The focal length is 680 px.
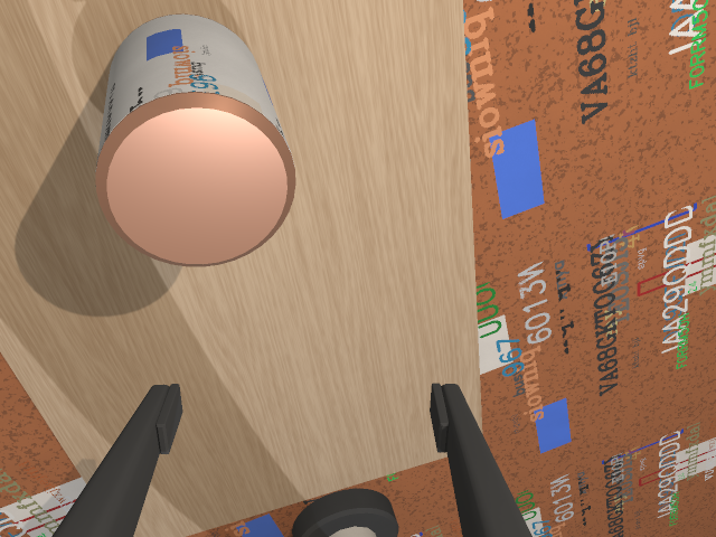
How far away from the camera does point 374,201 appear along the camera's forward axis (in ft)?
1.33

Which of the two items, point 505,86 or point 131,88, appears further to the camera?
point 505,86

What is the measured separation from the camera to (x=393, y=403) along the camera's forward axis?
514 mm

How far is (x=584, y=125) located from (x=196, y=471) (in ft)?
1.19

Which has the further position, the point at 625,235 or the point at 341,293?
the point at 625,235

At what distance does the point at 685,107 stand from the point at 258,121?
0.31 m

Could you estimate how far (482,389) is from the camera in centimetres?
53.4

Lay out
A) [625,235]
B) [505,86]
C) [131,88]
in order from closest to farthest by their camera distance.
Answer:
[131,88]
[505,86]
[625,235]

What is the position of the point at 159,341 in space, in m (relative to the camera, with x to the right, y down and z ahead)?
(-0.125, 0.046, 0.427)

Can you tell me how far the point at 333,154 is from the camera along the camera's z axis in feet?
1.25

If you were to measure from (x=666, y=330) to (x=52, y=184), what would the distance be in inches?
18.24

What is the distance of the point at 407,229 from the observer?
1.393 feet

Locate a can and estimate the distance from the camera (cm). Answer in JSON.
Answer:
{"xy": [191, 145], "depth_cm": 24.3}

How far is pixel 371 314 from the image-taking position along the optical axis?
45.8 centimetres

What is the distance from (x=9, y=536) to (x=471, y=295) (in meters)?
0.38

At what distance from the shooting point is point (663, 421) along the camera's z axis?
2.044 ft

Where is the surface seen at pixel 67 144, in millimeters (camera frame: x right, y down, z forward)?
(-147, -63, 342)

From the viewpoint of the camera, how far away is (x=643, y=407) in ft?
1.98
